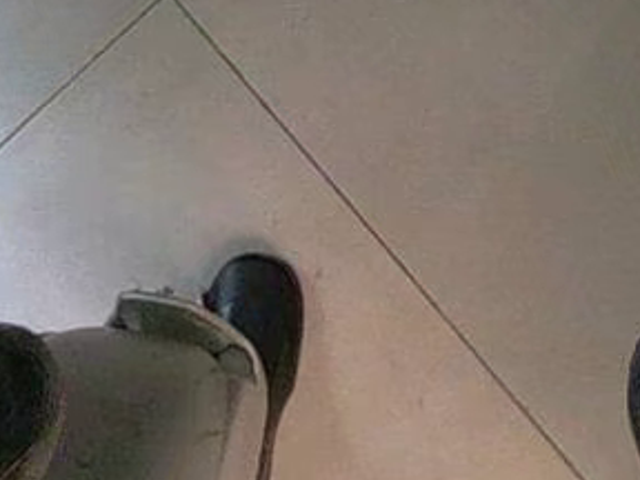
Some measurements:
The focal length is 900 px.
(1) Locate a tiled floor and estimate the distance from the camera (cm). If it isn't there, say 'not visible'.
Solution: (558,43), 58 cm
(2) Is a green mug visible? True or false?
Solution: False.
